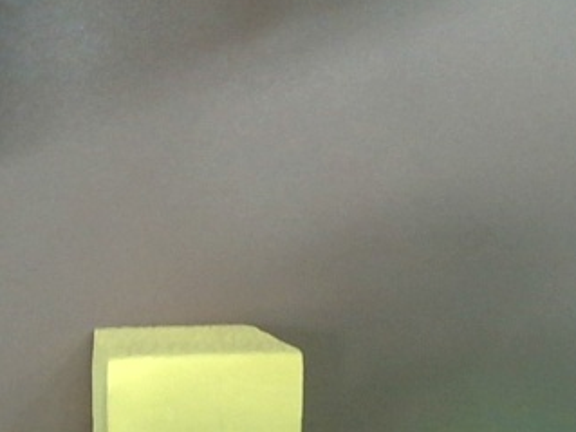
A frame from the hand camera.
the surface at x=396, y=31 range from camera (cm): 29.0
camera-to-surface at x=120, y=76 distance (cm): 25.3
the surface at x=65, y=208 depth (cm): 24.5
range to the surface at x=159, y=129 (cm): 25.7
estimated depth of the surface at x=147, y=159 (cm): 25.5
